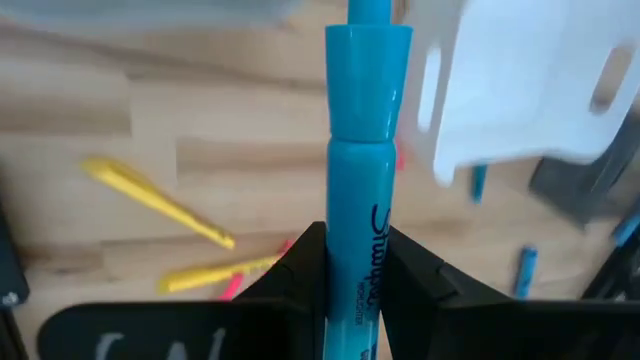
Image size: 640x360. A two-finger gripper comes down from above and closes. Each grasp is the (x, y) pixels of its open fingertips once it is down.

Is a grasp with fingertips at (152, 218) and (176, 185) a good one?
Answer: Yes

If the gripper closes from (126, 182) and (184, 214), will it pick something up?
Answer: No

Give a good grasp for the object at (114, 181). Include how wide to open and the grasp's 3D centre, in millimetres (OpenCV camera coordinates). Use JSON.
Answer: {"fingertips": [[160, 220], [184, 195]], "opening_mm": 31, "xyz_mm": [-127, 21, 271]}

